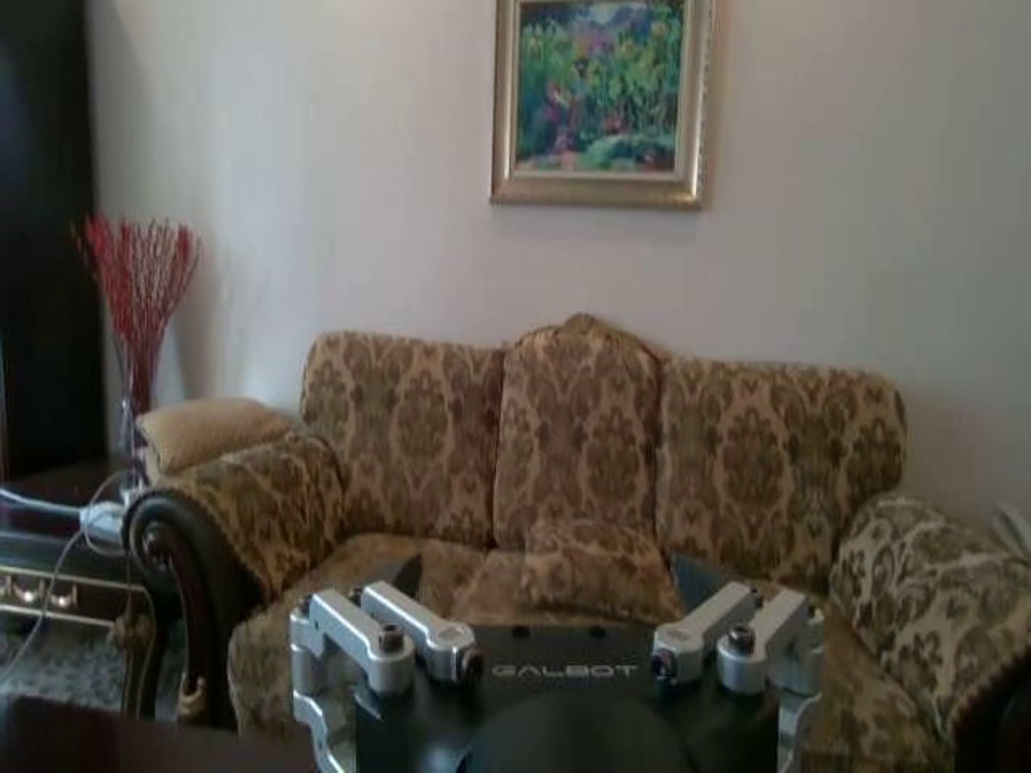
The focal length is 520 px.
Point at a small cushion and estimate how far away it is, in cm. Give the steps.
Location: (585, 564)
Opposite edges: (600, 612), (612, 523)
Size in the image = sqrt((612 - 600)**2 + (612 - 523)**2) = 90 px
Actual size ~ 23.7 cm
Distance = focal length * actual size / size in the image = 520 * 23.7 / 90 = 136.9 cm
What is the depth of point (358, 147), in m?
2.131
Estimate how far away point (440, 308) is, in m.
2.136
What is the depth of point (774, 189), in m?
1.922
